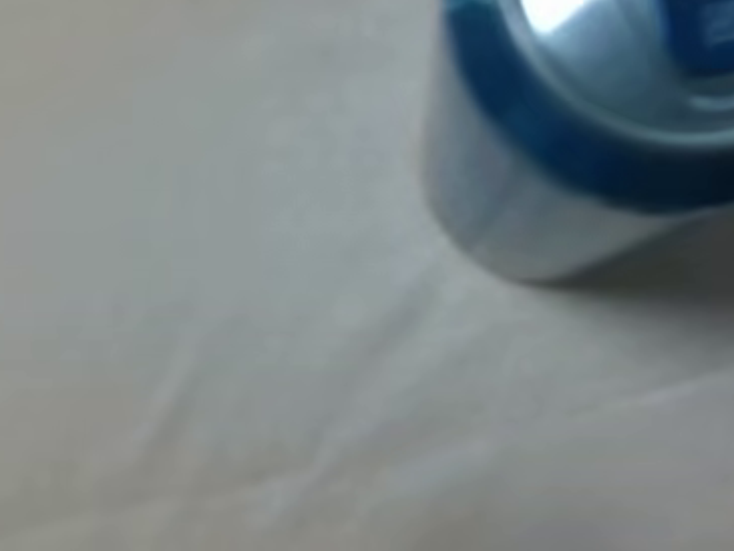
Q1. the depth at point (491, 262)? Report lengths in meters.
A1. Approx. 0.31 meters.

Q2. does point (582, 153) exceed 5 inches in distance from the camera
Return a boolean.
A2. True

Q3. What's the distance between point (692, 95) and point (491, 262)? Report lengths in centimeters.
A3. Approx. 15 centimeters.

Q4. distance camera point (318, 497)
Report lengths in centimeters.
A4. Approx. 31 centimeters.

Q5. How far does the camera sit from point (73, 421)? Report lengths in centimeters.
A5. Approx. 32 centimeters.

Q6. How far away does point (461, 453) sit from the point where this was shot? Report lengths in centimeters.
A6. Approx. 32 centimeters.

